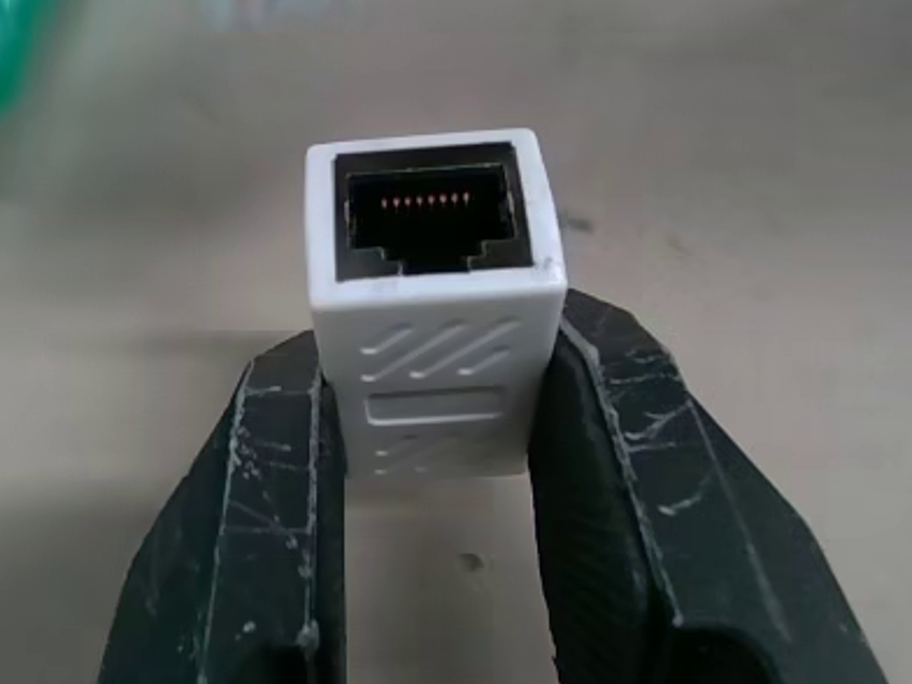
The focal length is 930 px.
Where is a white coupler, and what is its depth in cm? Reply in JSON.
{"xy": [431, 287], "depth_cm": 7.6}
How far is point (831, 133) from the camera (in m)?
0.131
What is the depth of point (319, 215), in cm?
8.1
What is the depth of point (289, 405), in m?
0.078
